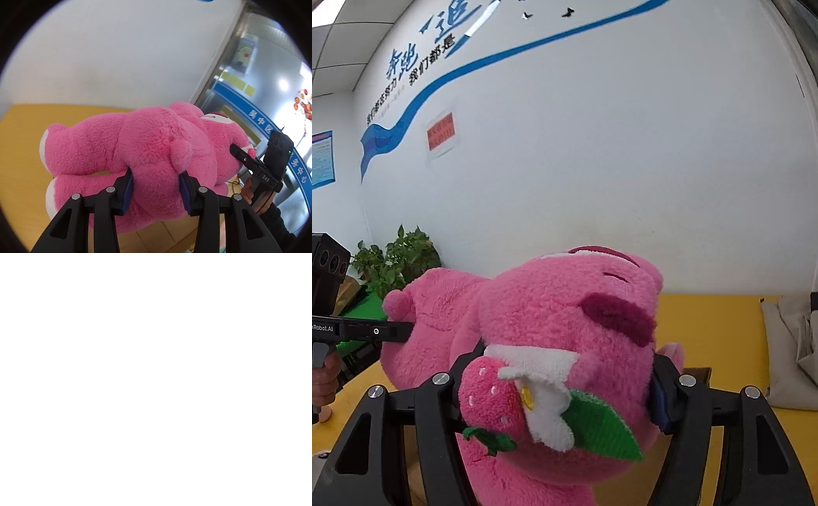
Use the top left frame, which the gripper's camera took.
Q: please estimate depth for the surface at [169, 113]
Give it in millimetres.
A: 130
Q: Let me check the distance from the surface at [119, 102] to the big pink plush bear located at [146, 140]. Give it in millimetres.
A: 662
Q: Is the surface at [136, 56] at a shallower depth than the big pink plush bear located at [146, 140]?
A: no
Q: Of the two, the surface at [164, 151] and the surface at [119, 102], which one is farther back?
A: surface at [119, 102]
